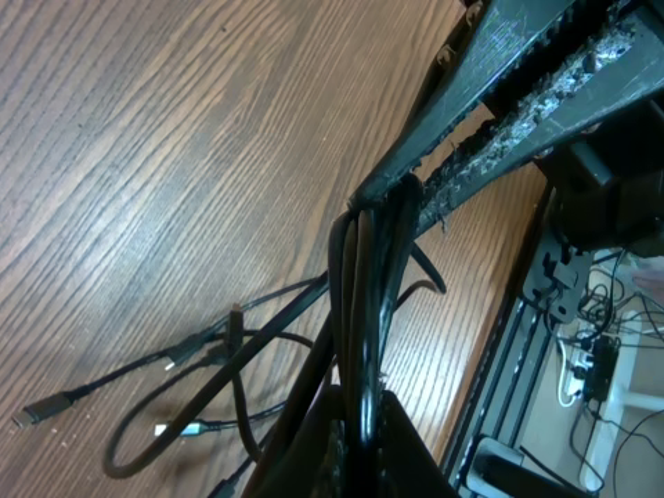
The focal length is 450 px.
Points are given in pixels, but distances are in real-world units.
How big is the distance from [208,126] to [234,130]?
2.0 centimetres

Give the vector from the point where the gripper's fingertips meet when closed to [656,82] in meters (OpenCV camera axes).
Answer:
(0.070, -0.073, 0.005)

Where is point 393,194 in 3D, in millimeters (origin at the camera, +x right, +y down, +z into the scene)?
(15, -13, 107)

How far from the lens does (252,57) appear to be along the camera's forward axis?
0.377 metres

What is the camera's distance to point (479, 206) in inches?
17.09

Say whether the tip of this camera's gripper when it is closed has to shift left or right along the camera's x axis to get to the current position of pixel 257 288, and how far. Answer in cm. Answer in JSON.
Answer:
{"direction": "left", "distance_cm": 6.3}

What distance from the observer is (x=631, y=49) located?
9.9cm

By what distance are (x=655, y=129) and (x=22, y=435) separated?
374 millimetres

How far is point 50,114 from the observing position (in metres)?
0.325

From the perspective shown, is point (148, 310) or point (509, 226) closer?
point (148, 310)

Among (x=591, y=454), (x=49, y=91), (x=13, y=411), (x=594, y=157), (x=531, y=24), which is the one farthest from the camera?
(x=591, y=454)

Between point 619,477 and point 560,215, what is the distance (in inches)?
62.03

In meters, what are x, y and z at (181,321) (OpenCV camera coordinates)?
(-0.109, 0.053, 0.336)

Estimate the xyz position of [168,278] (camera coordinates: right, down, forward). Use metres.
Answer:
(-0.119, 0.022, 0.337)

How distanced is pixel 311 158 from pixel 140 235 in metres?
0.147

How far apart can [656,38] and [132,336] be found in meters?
0.331

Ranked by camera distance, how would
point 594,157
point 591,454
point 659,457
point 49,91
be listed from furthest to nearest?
point 659,457, point 591,454, point 49,91, point 594,157

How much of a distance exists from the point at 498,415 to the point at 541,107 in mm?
358

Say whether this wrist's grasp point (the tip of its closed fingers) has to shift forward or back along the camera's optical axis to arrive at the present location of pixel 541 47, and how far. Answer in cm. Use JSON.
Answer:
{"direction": "forward", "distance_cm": 2.3}

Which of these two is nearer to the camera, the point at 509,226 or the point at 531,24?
the point at 531,24

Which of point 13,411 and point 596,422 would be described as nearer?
point 13,411

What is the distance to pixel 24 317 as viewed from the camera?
1.005ft

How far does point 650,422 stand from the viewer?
1.568 meters

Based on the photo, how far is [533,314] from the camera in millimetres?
420

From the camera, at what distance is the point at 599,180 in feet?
0.479

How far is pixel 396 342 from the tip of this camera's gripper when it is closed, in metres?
0.302

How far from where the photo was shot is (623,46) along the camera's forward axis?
99 millimetres
